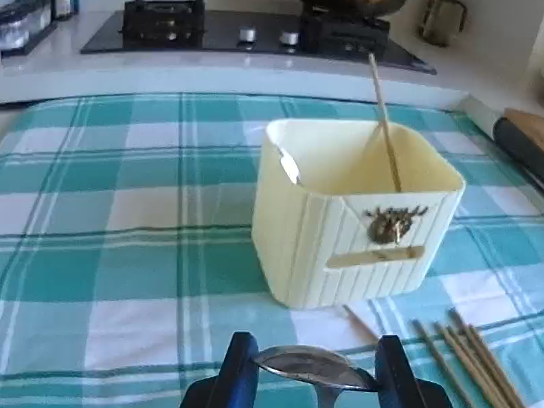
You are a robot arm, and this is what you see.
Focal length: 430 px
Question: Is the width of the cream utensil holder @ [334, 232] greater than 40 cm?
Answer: No

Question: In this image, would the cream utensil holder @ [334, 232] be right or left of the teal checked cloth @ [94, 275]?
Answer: right

